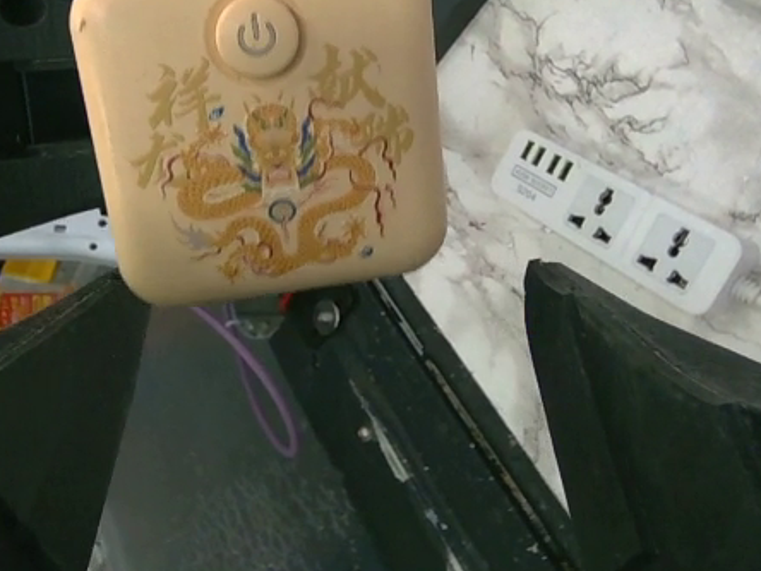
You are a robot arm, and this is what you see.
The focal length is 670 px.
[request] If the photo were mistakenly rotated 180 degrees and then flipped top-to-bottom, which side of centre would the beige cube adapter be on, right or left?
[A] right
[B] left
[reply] A
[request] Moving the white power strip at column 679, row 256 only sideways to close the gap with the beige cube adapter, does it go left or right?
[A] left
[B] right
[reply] A
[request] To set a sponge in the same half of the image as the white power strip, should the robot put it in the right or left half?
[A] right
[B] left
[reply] A
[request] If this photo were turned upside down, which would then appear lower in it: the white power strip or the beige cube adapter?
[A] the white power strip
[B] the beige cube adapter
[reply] B
